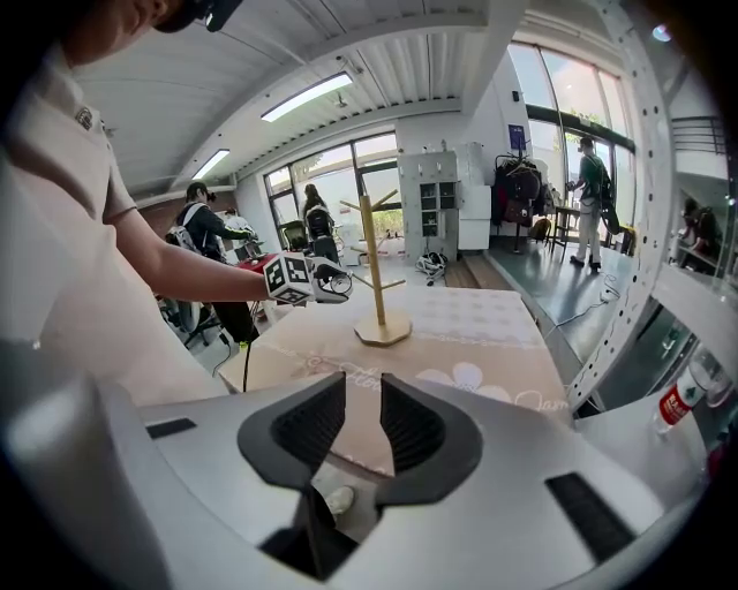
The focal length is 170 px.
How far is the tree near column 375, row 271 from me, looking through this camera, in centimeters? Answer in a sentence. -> In camera coordinates, the tree near column 375, row 271 has a depth of 40.7 centimeters.
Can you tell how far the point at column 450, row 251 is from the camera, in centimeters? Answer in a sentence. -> The point at column 450, row 251 appears at a camera distance of 283.4 centimeters.
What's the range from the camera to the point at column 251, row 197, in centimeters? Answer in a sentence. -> Relative to the camera, the point at column 251, row 197 sits at a depth of 361.5 centimeters.
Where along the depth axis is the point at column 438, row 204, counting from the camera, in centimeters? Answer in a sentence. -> The depth of the point at column 438, row 204 is 256.9 centimeters.
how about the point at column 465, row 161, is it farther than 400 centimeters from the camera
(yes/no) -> no
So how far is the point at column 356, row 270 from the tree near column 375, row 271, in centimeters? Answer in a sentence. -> The 3D distance between the point at column 356, row 270 and the tree near column 375, row 271 comes to 294.1 centimeters.
